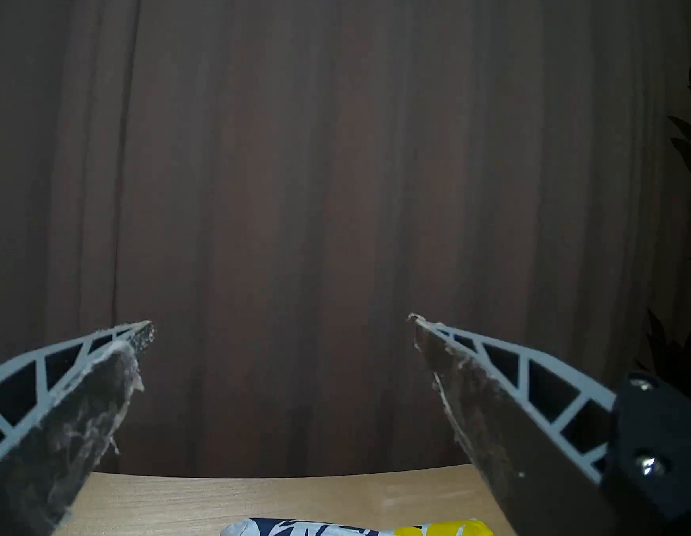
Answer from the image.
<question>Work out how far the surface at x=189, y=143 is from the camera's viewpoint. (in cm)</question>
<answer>77.7 cm.</answer>
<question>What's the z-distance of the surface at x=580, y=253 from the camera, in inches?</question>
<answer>43.8 in.</answer>
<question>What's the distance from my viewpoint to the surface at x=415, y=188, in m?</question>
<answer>0.930 m.</answer>
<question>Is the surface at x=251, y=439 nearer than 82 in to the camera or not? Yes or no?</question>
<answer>Yes.</answer>
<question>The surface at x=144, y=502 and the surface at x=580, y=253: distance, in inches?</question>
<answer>46.5 in.</answer>
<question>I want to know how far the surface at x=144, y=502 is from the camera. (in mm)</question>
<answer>340 mm.</answer>
